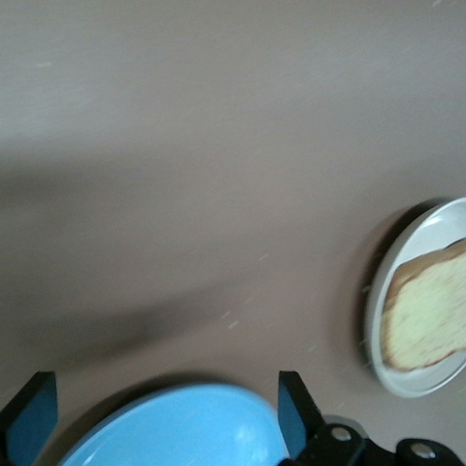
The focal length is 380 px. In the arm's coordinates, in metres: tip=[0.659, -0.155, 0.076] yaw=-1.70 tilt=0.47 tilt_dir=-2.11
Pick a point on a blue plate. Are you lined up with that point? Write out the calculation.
Blue plate: pixel (212, 424)
Going straight down, the gripper lands at: (118, 302)
Offset right in the picture ≈ 0.063 m
Offset up in the picture ≈ -0.111 m
Picture right, in the arm's axes = (cos(yaw), sin(yaw)) = (cos(-1.70), sin(-1.70)) = (-0.129, -0.992)
Picture up, in the arm's axes = (-sin(yaw), cos(yaw)) = (0.992, -0.129)
Move = offset right · picture right + offset up · picture up = 0.063 · (-0.129, -0.992) + (-0.111) · (0.992, -0.129) = (-0.118, -0.048) m
New position = tip + move = (0.659, -0.155) + (-0.118, -0.048) = (0.541, -0.203) m
Length of the move = √((-0.118)² + (-0.048)²) = 0.127 m
Lined up (within 0.02 m)? 0.127 ≥ 0.02, so no
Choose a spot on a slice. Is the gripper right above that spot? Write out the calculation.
Slice: pixel (436, 315)
Going straight down, the gripper lands at: (118, 302)
Offset right in the picture ≈ 0.299 m
Offset up in the picture ≈ -0.067 m
Picture right, in the arm's axes = (cos(yaw), sin(yaw)) = (cos(-1.70), sin(-1.70)) = (-0.129, -0.992)
Picture up, in the arm's axes = (-sin(yaw), cos(yaw)) = (0.992, -0.129)
Move = offset right · picture right + offset up · picture up = 0.299 · (-0.129, -0.992) + (-0.067) · (0.992, -0.129) = (-0.105, -0.288) m
New position = tip + move = (0.659, -0.155) + (-0.105, -0.288) = (0.554, -0.443) m
Length of the move = √((-0.105)² + (-0.288)²) = 0.307 m
Lined up (within 0.02 m)? 0.307 ≥ 0.02, so no
